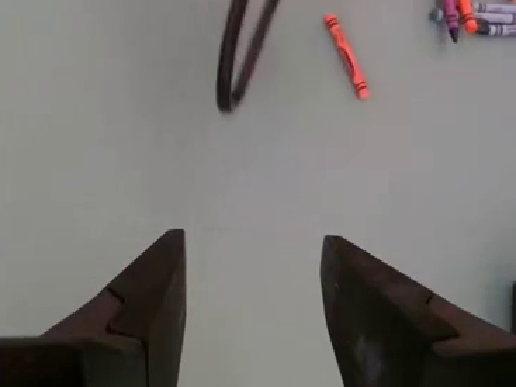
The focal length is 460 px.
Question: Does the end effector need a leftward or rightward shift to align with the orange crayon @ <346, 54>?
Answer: Hmm, right.

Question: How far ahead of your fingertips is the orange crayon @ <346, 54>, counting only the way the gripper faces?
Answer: The orange crayon @ <346, 54>: 30.7 centimeters.

